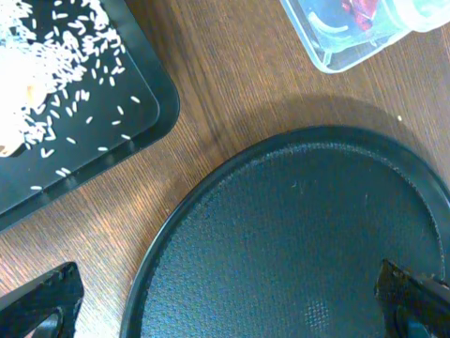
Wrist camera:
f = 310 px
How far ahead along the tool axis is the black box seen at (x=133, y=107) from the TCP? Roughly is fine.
About 15 centimeters.
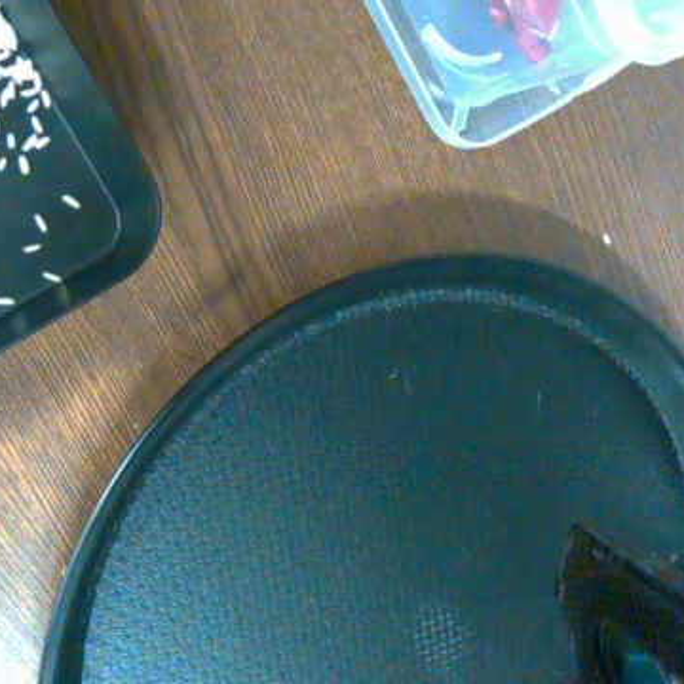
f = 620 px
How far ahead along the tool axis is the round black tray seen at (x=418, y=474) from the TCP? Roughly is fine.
About 16 centimeters.
